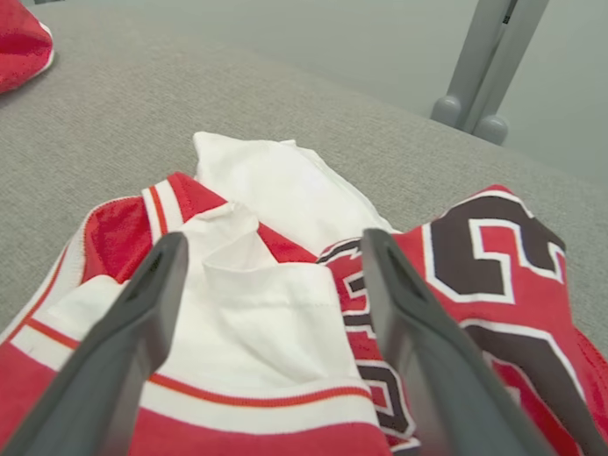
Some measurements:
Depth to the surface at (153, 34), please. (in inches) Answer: 17.5 inches
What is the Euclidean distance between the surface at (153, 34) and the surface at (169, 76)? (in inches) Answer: 4.2 inches
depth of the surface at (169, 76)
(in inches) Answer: 14.8 inches
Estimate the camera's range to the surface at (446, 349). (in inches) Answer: 3.0 inches
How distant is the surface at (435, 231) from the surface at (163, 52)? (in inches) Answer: 14.1 inches
